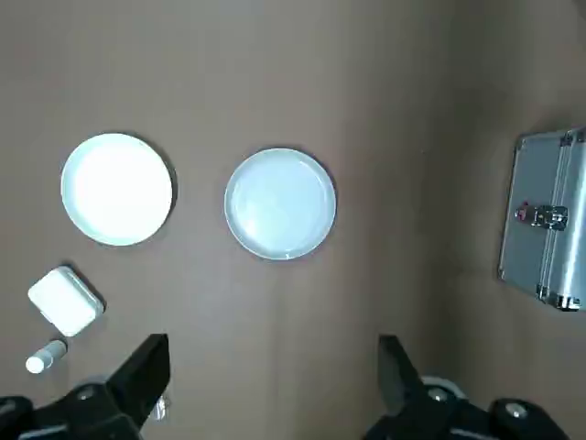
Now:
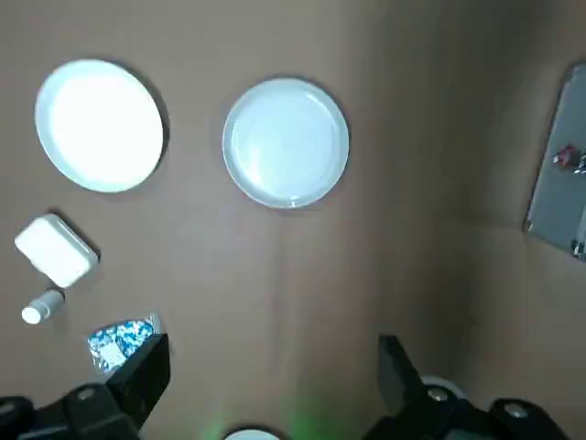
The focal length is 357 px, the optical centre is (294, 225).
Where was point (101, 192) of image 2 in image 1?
[112, 246]
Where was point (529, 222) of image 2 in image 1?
[501, 270]
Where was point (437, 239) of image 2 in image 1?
[419, 288]
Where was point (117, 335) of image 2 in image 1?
hidden
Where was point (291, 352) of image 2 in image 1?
[286, 402]
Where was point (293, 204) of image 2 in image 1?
[287, 256]
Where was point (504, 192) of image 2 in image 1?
[477, 244]
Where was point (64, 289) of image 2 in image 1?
[68, 338]
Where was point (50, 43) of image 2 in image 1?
[81, 120]
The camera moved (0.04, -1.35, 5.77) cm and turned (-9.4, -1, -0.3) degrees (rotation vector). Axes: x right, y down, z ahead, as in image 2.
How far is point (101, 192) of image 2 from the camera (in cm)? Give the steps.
In image 1: (112, 246)
Lens distortion: small
Corrected for the turn = (112, 246) rotated by (9.4, 1, 0.3) degrees = (119, 186)
Parallax in x = 119 - 101 = 18 px
Pixels from centre = 119 - 294 = -175 px
Depth = (focal length * move right - pixels from centre * move ahead) / parallax = (357 * 0.04 - (-175) * 5.77) / 18 = (14.28 - (-1009.75)) / 18 = 1024.03 / 18 = 56.9 cm
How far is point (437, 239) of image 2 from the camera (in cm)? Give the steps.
In image 1: (419, 288)
Lens distortion: small
Corrected for the turn = (419, 288) rotated by (9.4, 1, 0.3) degrees = (424, 230)
Parallax in x = 424 - 437 = -13 px
Pixels from centre = 424 - 294 = 130 px
Depth = (focal length * move right - pixels from centre * move ahead) / parallax = (357 * 0.04 - 130 * 5.77) / (-13) = (14.28 - 750.1) / (-13) = -735.82 / (-13) = 56.6 cm
